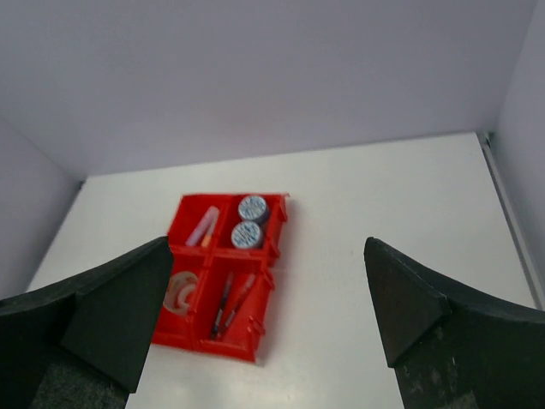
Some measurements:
Quick sanity check: pixel x=375, y=166 more than 40 cm out from the camera? Format: JSON
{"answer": true}
For this photo, is pixel x=505, y=169 or pixel x=104, y=378 closer to the camera? Format: JSON
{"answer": "pixel x=104, y=378"}
distance from pixel x=357, y=156 to pixel x=375, y=166 in cm? Format: JSON
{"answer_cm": 5.5}
